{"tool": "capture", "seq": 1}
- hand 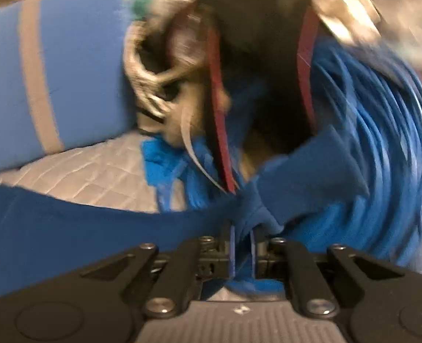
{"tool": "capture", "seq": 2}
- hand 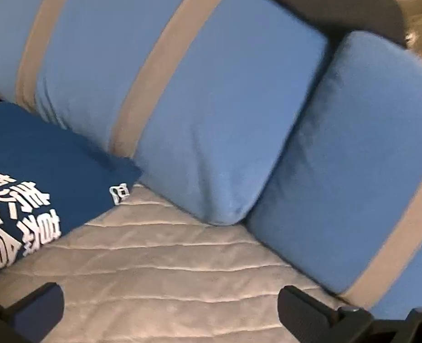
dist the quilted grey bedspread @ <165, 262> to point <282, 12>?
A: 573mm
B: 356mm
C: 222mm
B

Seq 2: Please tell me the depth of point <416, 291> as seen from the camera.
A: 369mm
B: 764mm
A

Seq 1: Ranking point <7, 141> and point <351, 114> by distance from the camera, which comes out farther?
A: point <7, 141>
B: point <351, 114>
A

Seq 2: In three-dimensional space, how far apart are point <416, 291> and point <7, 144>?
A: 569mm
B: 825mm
A

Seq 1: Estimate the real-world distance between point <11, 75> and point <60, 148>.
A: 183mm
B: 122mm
A

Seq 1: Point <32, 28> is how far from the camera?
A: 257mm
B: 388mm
B

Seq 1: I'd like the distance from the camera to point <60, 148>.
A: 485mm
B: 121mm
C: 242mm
A

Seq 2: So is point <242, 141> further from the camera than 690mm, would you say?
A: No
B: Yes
A

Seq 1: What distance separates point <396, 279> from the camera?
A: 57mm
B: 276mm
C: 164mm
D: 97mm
A

